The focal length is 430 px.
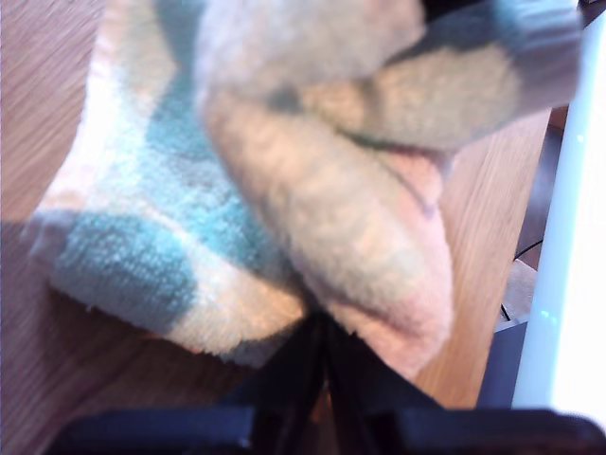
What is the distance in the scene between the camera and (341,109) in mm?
99

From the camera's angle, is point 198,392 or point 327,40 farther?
point 198,392

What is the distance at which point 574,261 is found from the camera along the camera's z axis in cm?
20.2

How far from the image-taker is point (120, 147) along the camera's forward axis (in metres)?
0.122

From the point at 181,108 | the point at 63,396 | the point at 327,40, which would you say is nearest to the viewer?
the point at 327,40

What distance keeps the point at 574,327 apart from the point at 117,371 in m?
0.179

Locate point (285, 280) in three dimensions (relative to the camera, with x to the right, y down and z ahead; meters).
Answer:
(-0.007, 0.013, 0.121)

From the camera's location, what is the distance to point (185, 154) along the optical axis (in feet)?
0.407

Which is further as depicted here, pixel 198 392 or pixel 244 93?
pixel 198 392

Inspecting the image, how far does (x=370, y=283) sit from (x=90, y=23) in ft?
0.433

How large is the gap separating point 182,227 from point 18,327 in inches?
1.87

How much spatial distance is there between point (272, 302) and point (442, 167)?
5.9 centimetres

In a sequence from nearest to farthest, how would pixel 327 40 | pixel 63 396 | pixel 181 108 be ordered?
pixel 327 40
pixel 63 396
pixel 181 108

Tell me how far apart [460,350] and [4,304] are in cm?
14.3

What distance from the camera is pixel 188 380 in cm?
11.9

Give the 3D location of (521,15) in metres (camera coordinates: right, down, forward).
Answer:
(0.043, -0.045, 0.088)

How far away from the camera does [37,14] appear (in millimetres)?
141

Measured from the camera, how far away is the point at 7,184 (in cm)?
12.0

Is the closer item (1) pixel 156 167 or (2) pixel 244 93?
(2) pixel 244 93

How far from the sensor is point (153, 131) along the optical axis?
0.126 metres

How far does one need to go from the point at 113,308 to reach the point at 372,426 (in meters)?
0.071

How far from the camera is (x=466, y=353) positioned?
0.157 meters

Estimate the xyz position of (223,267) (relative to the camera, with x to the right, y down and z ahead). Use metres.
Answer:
(-0.023, 0.010, 0.117)
